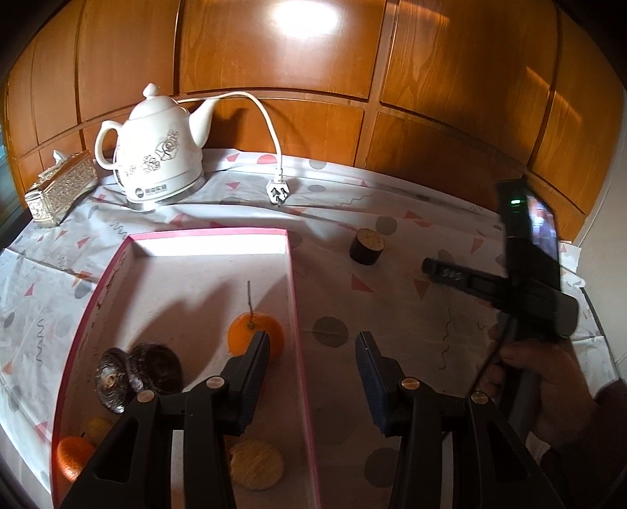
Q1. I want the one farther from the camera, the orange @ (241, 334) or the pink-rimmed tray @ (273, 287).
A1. The pink-rimmed tray.

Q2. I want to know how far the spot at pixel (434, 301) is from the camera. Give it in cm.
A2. Approx. 24.6 cm.

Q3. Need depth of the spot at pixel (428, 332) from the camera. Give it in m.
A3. Approx. 0.214 m.

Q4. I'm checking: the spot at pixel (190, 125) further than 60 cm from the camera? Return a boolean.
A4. False

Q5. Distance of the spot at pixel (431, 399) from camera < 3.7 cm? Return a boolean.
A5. False

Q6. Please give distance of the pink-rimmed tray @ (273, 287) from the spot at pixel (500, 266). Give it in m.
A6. Approx. 0.365 m.

